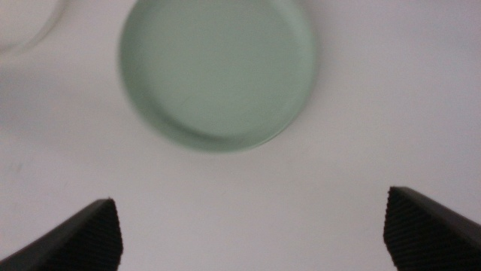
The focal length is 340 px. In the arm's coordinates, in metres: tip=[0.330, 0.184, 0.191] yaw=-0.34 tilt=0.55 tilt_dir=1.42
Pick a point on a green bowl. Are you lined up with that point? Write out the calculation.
Green bowl: at (216, 71)
Where the gripper would land: (271, 212)
Error right in the image ≈ -0.050 m
Error up in the image ≈ 0.131 m
Image right, in the arm's axes = (cos(yaw), sin(yaw)) = (cos(-0.34), sin(-0.34)) = (0.943, -0.333)
Image up, in the arm's axes = (-sin(yaw), cos(yaw)) = (0.333, 0.943)
Move = error right × image right + error up × image up = -0.050 × (0.943, -0.333) + 0.131 × (0.333, 0.943) = (-0.004, 0.140) m
Target = tip + move = (0.330, 0.184) + (-0.004, 0.140) = (0.326, 0.324) m
Distance to move = √((-0.004)² + 0.140²) = 0.140 m
Lined up (within 0.02 m)? 0.140 ≥ 0.02, so no
